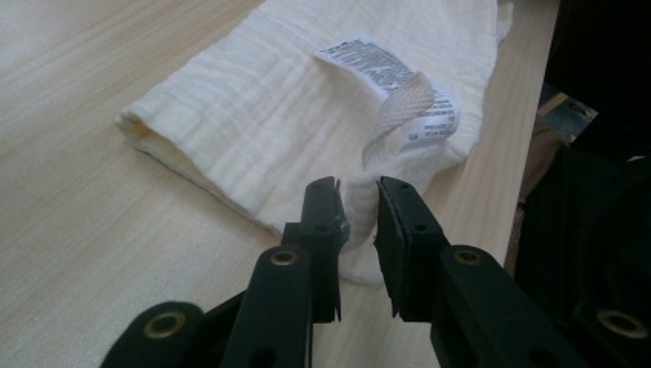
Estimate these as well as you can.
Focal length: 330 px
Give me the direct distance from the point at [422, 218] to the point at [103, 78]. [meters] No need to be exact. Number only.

0.15

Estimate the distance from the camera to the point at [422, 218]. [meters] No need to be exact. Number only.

0.08

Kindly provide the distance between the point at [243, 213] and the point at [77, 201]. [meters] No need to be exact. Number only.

0.06

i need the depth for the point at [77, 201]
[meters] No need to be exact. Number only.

0.12

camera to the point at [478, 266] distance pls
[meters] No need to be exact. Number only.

0.07

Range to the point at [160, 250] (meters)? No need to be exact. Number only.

0.12

